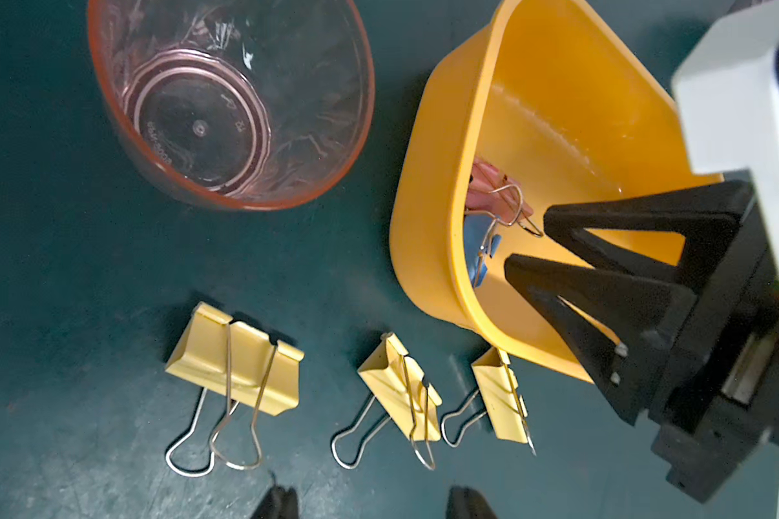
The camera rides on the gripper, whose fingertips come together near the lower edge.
Q1. The pale yellow binder clip located at <223, 356> right of the gripper?
A1. no

Q2. What's the forward offset of the pale yellow binder clip located at <223, 356> from the fingertips along the tool axis? (in mm) No need to be exact.
A2. approximately 74 mm

